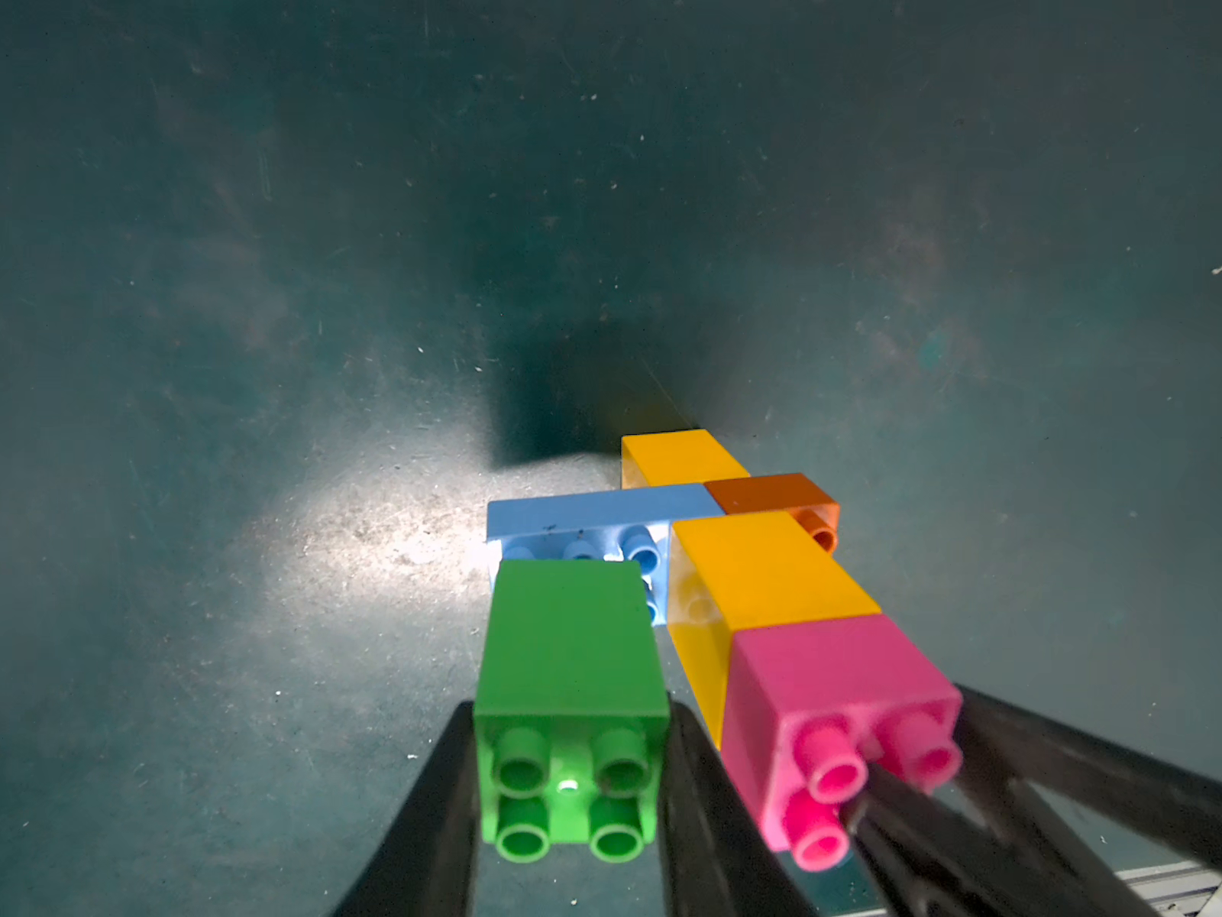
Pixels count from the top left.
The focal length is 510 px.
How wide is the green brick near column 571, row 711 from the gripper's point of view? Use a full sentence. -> A grasp on the green brick near column 571, row 711 requires a jaw opening of about 1.2 in.
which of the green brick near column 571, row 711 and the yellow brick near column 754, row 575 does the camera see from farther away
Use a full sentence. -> Between the green brick near column 571, row 711 and the yellow brick near column 754, row 575, the object deeper in the scene is the yellow brick.
